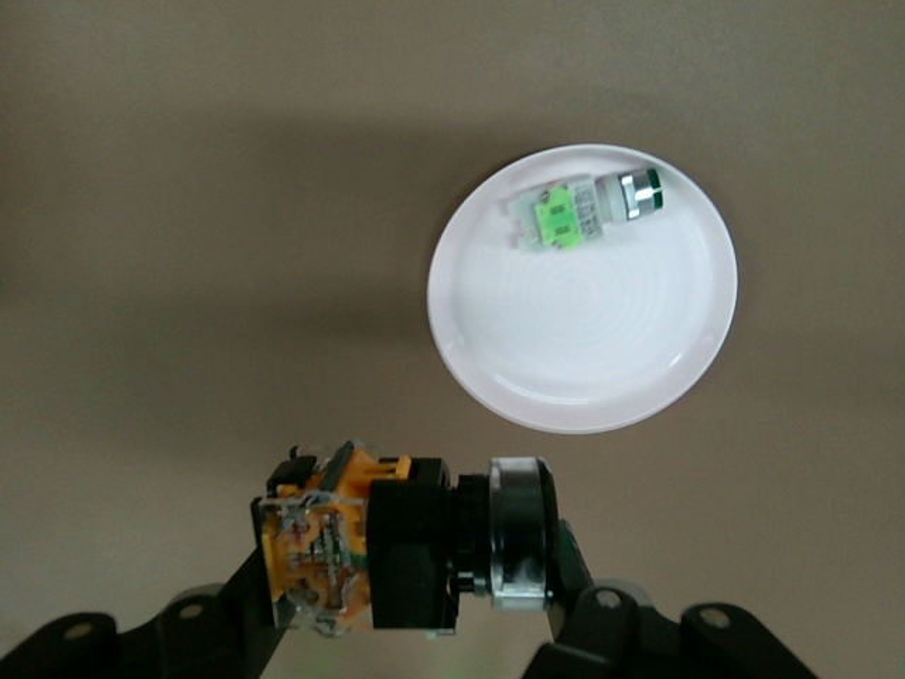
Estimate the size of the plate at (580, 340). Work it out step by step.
Physical size ≈ 18.2 cm
Edges: (429, 288), (736, 288)
Size in the image = 736 - 429 = 307 px
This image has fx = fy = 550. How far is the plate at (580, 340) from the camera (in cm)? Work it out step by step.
Distance = focal length × physical size / size in the image = 550 × 18.2 / 307 = 32.6 cm
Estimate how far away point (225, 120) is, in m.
0.332
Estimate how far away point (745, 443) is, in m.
0.377
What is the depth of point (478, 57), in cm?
30.2
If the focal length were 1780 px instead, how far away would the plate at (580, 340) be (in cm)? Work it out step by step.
Distance = focal length × physical size / size in the image = 1780 × 18.2 / 307 = 105.5 cm
